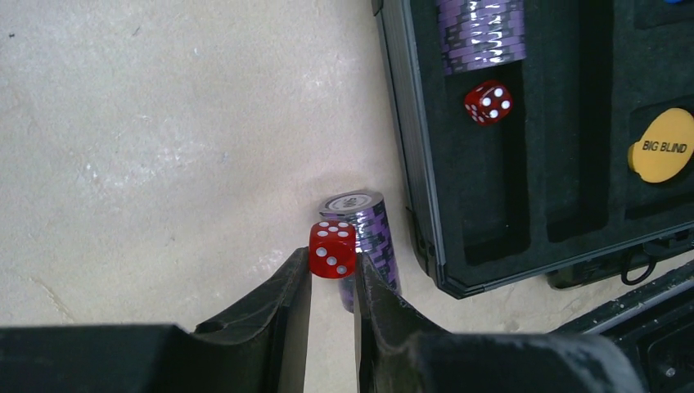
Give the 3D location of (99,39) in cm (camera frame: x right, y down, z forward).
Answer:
(-13.0, -8.2, 18.0)

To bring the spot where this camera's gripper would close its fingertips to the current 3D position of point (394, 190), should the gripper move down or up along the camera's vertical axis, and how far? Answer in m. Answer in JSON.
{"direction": "up", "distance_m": 0.030}

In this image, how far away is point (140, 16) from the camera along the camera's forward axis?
0.181 m

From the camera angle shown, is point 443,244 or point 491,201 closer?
point 443,244

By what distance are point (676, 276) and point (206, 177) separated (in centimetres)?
39.7

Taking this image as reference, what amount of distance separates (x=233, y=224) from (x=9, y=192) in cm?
11.9

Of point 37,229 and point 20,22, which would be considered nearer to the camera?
point 20,22

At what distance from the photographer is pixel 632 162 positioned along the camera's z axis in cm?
22.4

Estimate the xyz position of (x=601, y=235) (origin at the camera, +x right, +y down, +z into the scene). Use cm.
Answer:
(15.1, 2.2, 21.1)

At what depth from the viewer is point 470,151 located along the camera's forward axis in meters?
0.204

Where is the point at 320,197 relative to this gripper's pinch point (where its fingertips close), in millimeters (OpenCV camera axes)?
(-12, -25, 78)

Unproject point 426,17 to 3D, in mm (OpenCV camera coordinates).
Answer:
(34, -82, 159)

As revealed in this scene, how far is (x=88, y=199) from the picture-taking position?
0.200 metres

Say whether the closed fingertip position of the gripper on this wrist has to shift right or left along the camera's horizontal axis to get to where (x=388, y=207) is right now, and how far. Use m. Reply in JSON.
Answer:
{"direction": "right", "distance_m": 0.032}

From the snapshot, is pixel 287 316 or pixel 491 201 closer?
pixel 287 316

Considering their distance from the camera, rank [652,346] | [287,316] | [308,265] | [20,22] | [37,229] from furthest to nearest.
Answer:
[652,346] → [37,229] → [20,22] → [308,265] → [287,316]

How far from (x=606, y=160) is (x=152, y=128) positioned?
0.258 metres

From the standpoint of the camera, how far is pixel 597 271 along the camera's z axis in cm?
25.4

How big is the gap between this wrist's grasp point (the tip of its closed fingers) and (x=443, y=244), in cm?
7.3

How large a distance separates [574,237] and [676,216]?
73 mm

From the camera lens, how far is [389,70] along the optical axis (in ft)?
0.631

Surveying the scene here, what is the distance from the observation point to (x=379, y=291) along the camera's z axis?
0.313 ft

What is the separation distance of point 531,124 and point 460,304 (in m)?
0.150

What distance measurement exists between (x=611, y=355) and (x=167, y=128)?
216 mm

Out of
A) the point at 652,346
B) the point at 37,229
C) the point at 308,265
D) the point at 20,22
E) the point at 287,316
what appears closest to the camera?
the point at 287,316

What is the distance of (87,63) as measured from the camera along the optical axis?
0.182 m

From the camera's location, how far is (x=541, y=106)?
180mm
